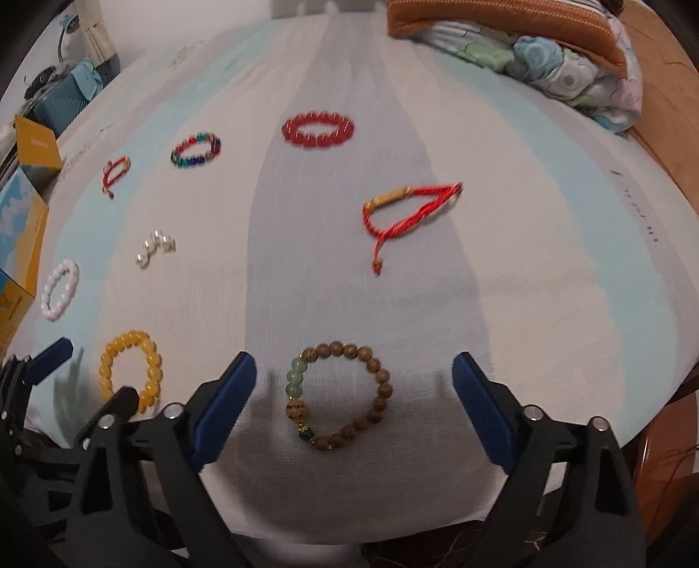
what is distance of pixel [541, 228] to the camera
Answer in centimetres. The distance from the camera to pixel [541, 228] comes out to 19.4 cm.
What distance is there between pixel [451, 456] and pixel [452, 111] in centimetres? The vector from pixel [451, 456] to pixel [452, 111] has a length of 37.1 cm.
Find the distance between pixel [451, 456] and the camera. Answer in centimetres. Pixel [451, 456] is at a depth of 12.1 cm.
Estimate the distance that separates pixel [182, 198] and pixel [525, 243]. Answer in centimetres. The estimated distance from pixel [525, 243] to pixel [182, 198] is 29.7 cm.
